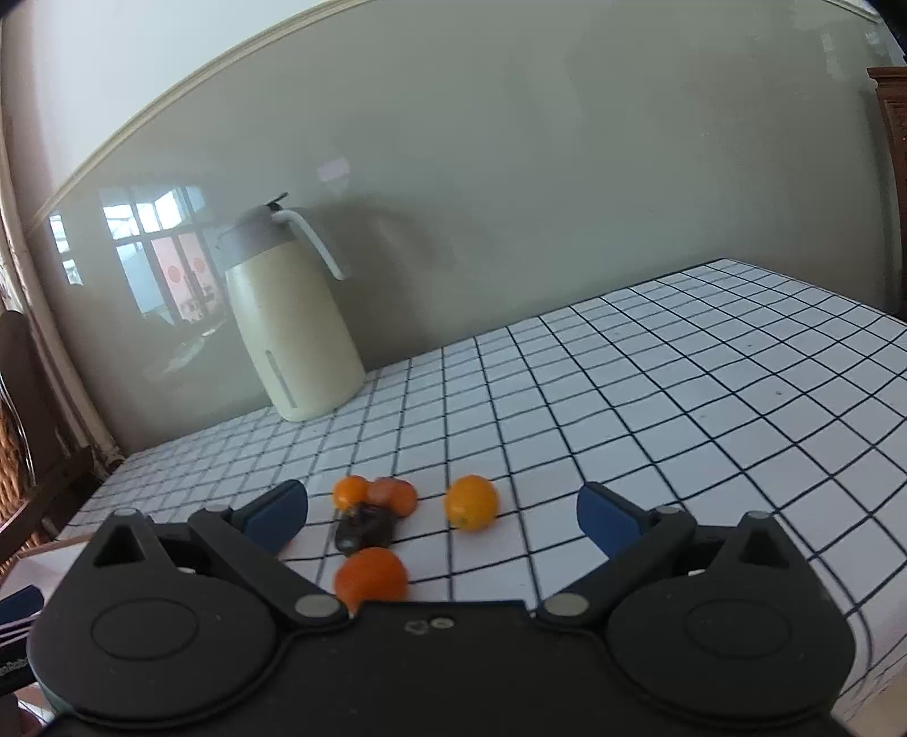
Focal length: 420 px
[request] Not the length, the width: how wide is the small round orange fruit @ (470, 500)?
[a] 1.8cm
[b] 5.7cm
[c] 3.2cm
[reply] c
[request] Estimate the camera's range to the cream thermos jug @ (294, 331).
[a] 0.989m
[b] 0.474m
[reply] b
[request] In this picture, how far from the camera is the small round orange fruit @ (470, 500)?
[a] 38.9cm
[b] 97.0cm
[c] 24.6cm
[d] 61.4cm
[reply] c
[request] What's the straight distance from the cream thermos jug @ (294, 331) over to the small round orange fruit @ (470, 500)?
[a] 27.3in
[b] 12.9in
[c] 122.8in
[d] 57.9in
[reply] b
